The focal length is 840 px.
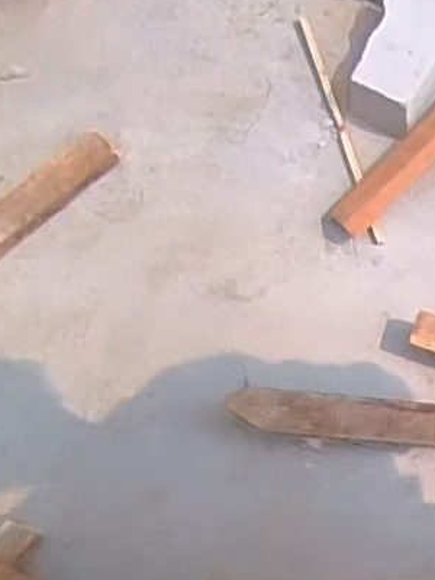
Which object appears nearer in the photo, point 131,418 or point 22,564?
point 22,564

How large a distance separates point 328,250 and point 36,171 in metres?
0.45

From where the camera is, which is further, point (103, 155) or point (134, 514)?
point (103, 155)

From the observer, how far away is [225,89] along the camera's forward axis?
137.2cm

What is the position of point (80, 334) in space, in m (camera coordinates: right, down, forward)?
(-0.196, 0.064, 1.254)

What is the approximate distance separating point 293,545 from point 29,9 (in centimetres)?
99.5

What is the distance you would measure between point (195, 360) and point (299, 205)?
0.28 meters

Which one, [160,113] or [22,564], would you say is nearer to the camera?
[22,564]

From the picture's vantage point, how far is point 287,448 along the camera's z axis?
3.779ft

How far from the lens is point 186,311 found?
1238mm

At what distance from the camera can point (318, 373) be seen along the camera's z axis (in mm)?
1190

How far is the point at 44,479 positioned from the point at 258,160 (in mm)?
563

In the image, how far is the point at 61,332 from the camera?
1.26m

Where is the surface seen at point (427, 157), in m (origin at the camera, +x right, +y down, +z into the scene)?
(0.303, -0.192, 1.199)

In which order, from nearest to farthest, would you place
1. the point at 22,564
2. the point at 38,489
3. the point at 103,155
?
the point at 22,564 → the point at 38,489 → the point at 103,155

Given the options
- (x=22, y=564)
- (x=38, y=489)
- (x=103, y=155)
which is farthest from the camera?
(x=103, y=155)

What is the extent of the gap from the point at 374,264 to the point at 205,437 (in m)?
0.35

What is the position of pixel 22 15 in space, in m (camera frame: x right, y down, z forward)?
(-0.329, -0.469, 1.489)

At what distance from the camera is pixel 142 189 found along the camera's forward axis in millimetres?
1318

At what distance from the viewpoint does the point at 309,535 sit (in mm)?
1109

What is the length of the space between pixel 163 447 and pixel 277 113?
21.57 inches

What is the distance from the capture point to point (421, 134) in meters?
1.20

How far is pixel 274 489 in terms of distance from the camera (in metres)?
1.14
